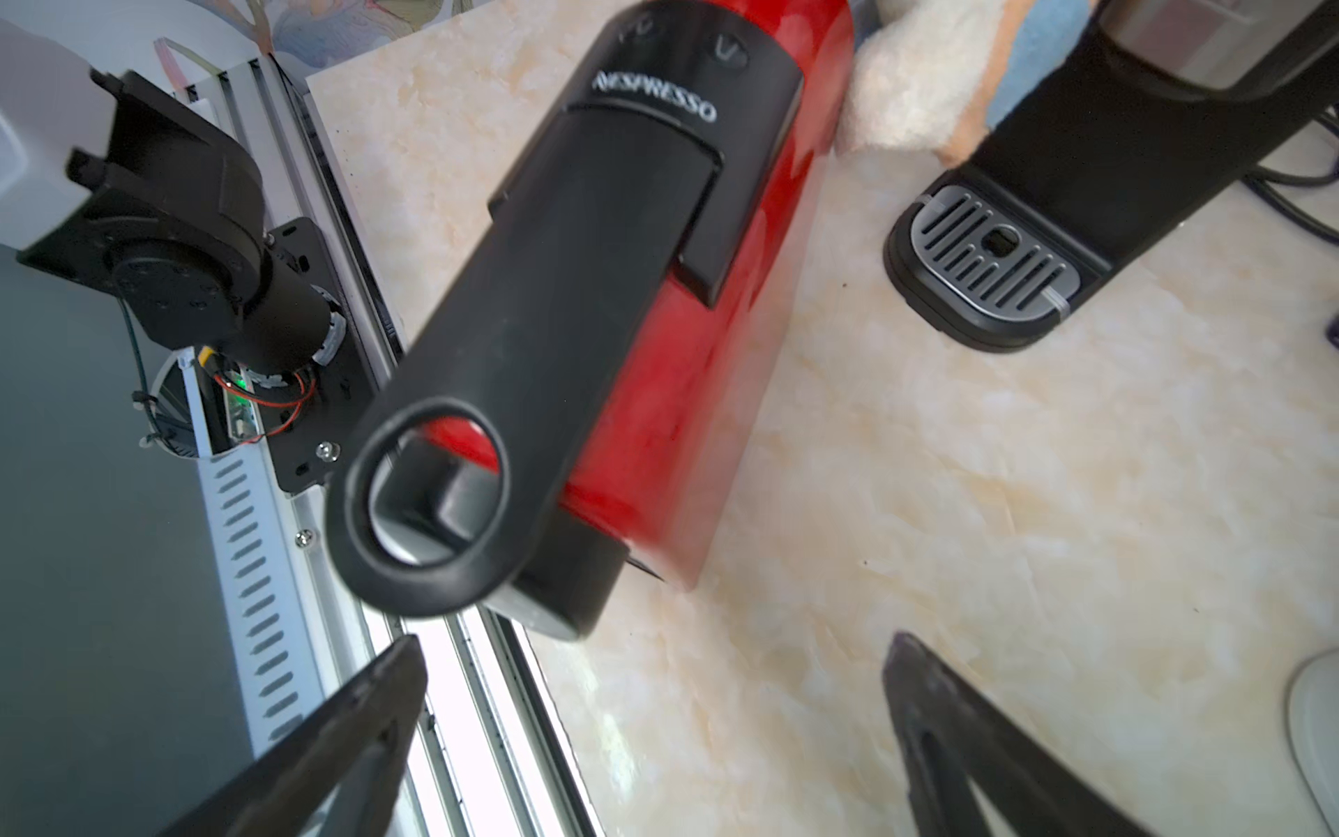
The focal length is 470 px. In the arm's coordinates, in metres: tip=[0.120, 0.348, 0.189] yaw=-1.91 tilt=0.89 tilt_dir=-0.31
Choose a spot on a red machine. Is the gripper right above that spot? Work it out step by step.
Red machine: at (565, 411)
Spot straight below the gripper: (669, 642)
Gap right in the picture ≈ -0.016 m
Gap up in the picture ≈ 0.043 m
Picture right, in the arm's axes = (cos(yaw), sin(yaw)) = (cos(-1.91), sin(-1.91)) = (-0.333, -0.943)
Picture up, in the arm's axes = (-sin(yaw), cos(yaw)) = (0.943, -0.333)
Move = gap right × picture right + gap up × picture up = -0.016 × (-0.333, -0.943) + 0.043 × (0.943, -0.333) = (0.046, 0.001) m
Target = tip + move = (0.120, 0.348) + (0.046, 0.001) = (0.166, 0.349) m
Distance to move = √(0.046² + 0.001²) = 0.046 m
Lined up (within 0.02 m)? 0.046 ≥ 0.02, so no
